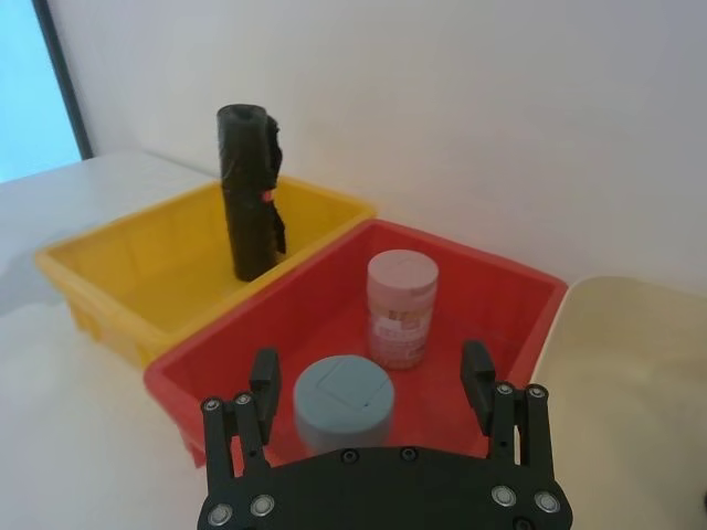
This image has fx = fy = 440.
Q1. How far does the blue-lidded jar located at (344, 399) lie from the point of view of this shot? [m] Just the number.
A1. 0.207

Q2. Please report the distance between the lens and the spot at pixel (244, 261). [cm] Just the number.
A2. 41.1

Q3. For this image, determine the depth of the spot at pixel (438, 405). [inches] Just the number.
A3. 12.2

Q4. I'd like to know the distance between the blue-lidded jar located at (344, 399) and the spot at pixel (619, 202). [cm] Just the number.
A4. 30.5

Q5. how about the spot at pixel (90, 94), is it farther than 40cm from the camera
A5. yes

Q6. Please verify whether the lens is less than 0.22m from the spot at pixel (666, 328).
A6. no

